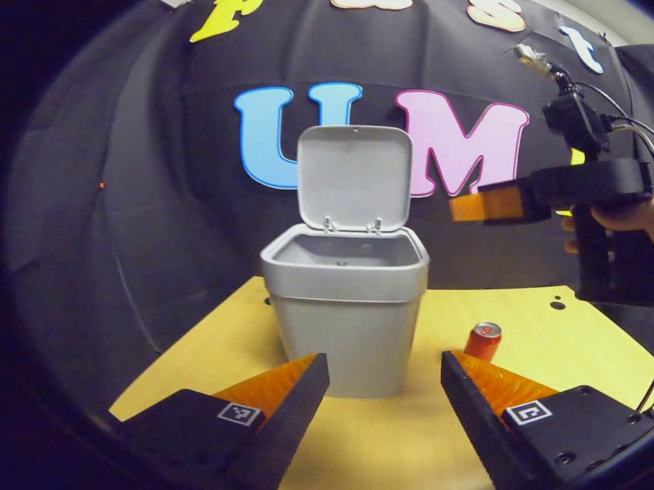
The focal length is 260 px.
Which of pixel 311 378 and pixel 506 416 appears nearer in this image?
pixel 506 416

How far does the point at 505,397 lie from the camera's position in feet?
0.225

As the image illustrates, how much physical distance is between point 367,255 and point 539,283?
676mm

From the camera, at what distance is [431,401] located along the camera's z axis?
346 millimetres

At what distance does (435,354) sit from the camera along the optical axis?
0.473m

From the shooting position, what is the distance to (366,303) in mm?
276

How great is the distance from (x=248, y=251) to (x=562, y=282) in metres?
1.100

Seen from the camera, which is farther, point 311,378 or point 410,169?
point 410,169

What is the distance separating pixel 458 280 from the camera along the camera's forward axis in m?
0.700

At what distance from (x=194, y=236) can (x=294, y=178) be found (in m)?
0.431

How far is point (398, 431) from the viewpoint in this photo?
0.967ft

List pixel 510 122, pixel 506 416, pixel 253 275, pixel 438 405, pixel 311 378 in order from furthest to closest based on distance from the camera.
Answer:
pixel 253 275, pixel 510 122, pixel 438 405, pixel 311 378, pixel 506 416

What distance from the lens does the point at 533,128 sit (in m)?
0.431

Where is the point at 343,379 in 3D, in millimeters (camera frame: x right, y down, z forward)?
(13, 235, 344)

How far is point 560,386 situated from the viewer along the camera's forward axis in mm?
276

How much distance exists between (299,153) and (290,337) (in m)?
0.323

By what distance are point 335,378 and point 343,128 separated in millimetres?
445

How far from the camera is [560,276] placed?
0.607m

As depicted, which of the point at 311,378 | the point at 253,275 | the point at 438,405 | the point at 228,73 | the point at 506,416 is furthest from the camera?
the point at 253,275

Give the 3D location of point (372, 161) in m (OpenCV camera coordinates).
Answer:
(0.072, -0.159, 0.399)

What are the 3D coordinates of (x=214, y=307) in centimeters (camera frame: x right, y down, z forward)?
(-45.3, 27.1, 91.4)

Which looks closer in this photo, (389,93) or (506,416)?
(506,416)

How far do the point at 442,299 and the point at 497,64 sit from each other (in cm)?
79.8
